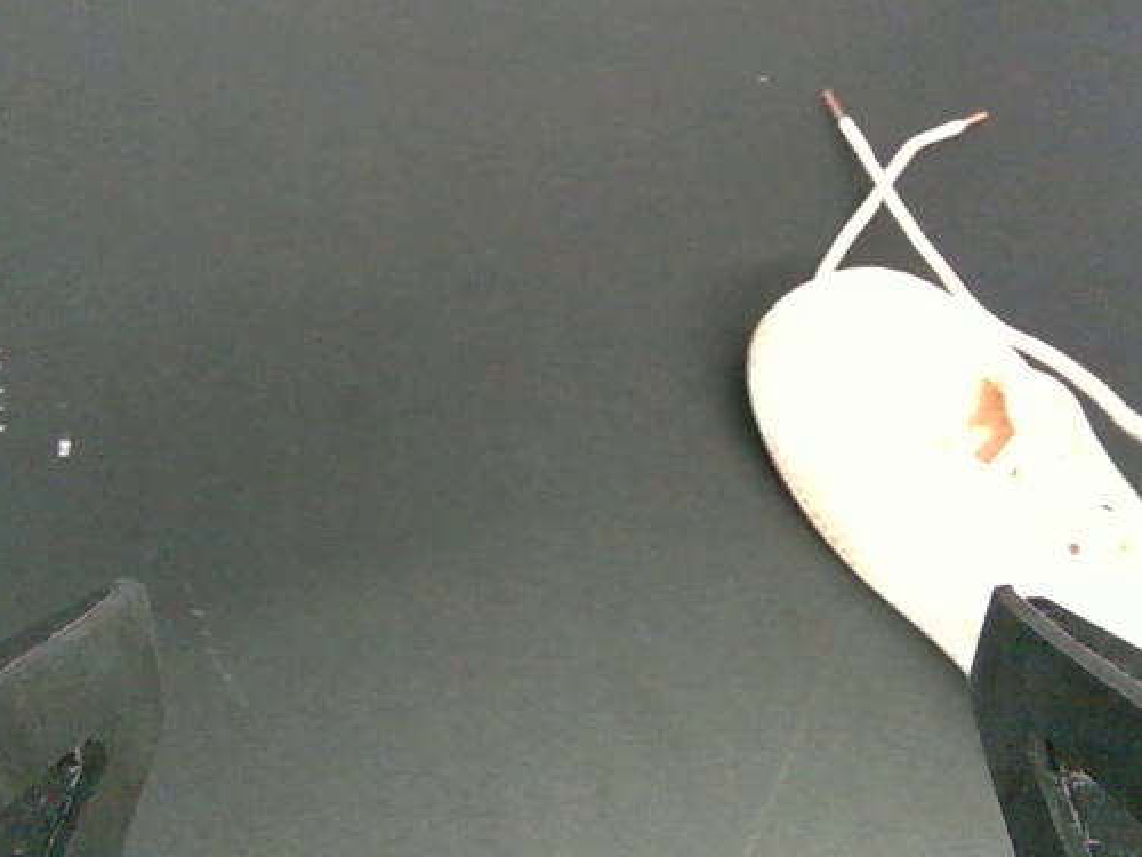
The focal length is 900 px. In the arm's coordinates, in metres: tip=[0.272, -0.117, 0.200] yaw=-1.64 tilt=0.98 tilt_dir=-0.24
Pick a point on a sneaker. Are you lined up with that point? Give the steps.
Sneaker: at (933, 442)
Where the gripper would land if lowered vertically: (404, 764)
Gap right in the image ≈ 0.159 m
Gap up in the image ≈ 0.096 m
Image right, in the arm's axes = (cos(yaw), sin(yaw)) = (cos(-1.64), sin(-1.64)) = (-0.069, -0.998)
Image up, in the arm's axes = (-sin(yaw), cos(yaw)) = (0.998, -0.069)
Move = gap right × image right + gap up × image up = 0.159 × (-0.069, -0.998) + 0.096 × (0.998, -0.069) = (0.085, -0.165) m
Goal = tip + move = (0.272, -0.117) + (0.085, -0.165) = (0.357, -0.282) m
Distance to move = √(0.085² + (-0.165)²) = 0.186 m
Lined up (within 0.02 m)? 0.186 ≥ 0.02, so no
